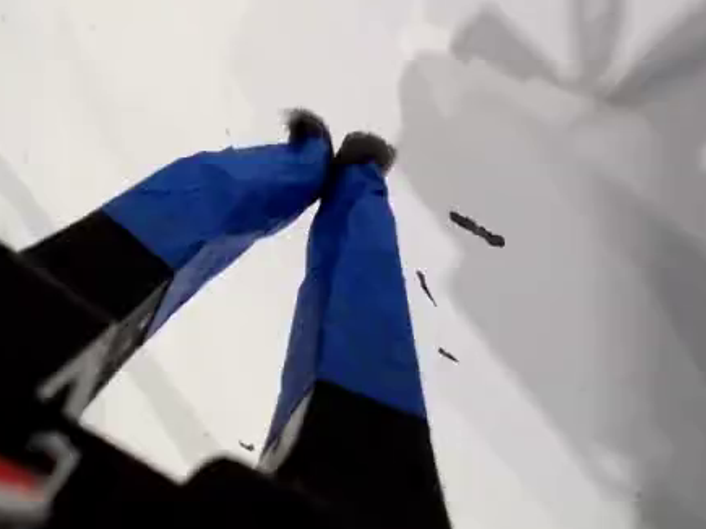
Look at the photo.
In the depth comparison of the surface at column 648, row 117 and the surface at column 554, row 356, the closer one is the surface at column 648, row 117.
Depth-wise, the surface at column 434, row 216 exceeds the surface at column 585, row 112 by 4 centimeters.
In camera coordinates, the surface at column 633, row 406 has a depth of 17 centimeters.
The surface at column 513, row 193 appears at a camera distance of 17 centimeters.
The scene depth at the surface at column 479, row 305 is 19 centimeters.
The actual distance between the surface at column 633, row 406 and the surface at column 479, row 305 is close to 4 centimeters.
